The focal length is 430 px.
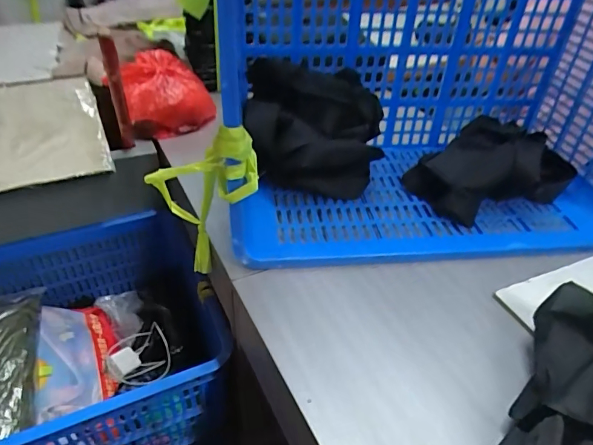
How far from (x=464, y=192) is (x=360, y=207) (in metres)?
0.158

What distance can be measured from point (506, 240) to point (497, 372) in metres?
0.249

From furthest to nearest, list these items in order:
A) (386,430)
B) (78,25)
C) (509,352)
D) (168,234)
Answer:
(78,25) > (168,234) > (509,352) > (386,430)

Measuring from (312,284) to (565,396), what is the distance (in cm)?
29.8

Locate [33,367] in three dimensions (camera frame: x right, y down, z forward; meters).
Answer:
(-0.469, 0.258, 0.761)

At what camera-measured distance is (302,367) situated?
48.2 cm

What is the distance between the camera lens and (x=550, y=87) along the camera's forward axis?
78.3cm

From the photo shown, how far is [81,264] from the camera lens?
2.871 ft

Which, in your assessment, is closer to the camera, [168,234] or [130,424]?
[130,424]

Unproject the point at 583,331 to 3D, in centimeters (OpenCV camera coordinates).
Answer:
(30.3, 11.5, 45.4)

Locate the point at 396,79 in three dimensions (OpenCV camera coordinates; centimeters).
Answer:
(17.8, -25.5, 76.6)

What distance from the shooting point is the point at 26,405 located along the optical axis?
705 mm

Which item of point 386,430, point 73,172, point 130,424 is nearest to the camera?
point 386,430

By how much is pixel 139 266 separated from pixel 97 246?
97mm

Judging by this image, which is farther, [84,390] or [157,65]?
[157,65]

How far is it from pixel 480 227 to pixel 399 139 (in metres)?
0.260

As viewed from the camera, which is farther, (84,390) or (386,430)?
(84,390)

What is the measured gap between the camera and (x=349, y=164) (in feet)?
2.258

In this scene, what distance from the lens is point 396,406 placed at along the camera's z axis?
45.0 centimetres

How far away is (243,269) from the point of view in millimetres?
592

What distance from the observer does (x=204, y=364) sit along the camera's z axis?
626 mm

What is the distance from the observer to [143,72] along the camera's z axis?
90.0cm

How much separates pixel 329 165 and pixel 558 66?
0.468m
